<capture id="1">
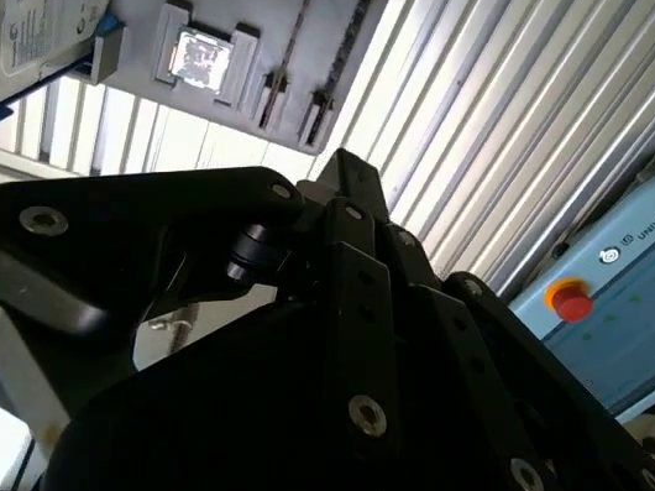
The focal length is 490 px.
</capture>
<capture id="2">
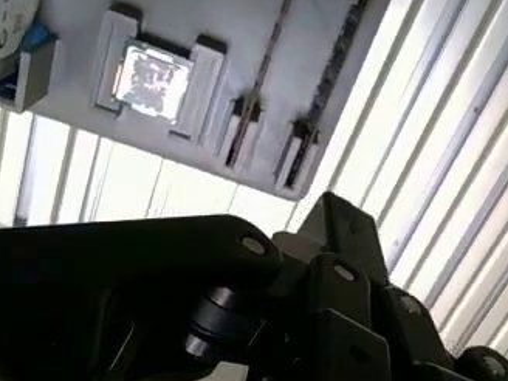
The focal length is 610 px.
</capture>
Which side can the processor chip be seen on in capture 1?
left
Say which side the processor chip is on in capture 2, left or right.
left
